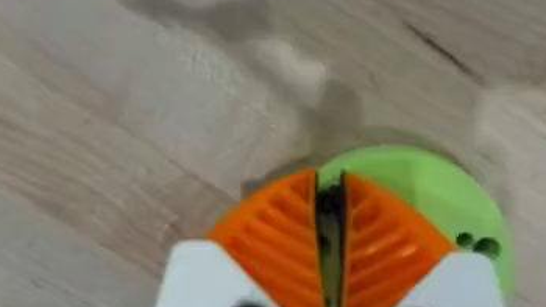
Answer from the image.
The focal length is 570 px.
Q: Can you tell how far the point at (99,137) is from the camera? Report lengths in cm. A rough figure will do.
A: 23 centimeters
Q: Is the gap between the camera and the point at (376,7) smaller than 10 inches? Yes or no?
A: yes
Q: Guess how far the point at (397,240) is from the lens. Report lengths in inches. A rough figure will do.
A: 6 inches
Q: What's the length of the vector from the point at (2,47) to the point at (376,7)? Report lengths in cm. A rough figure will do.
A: 14 centimeters
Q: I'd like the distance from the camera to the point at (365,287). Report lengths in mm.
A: 152 millimeters
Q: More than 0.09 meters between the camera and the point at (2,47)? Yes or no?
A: yes
